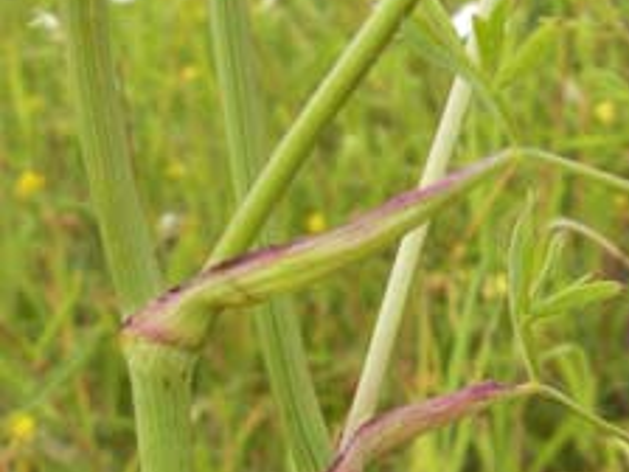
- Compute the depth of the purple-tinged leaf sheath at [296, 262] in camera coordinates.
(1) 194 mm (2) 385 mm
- (1)
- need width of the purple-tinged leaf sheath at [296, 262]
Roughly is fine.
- 3 mm
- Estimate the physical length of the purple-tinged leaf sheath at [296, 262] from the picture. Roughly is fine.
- 33 mm
